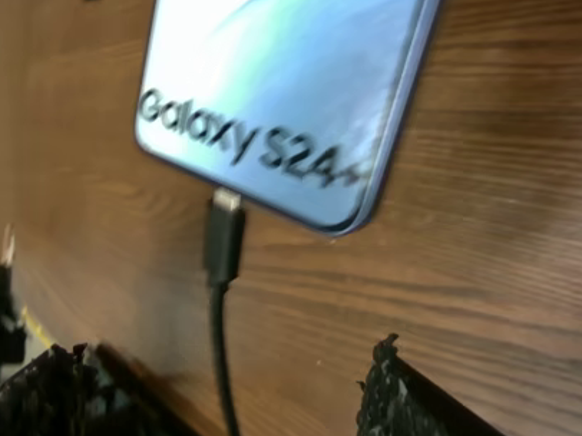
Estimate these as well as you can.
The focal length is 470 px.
The phone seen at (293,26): left or right of the hand?
Answer: Right
Looking at this photo, what's the depth of the phone? Round it. Don't use digits.
Answer: Ten centimetres
How far up or down in the gripper frame must the TCP shift to be aligned with the phone? Round it. Don't use digits.
Answer: Up by six centimetres
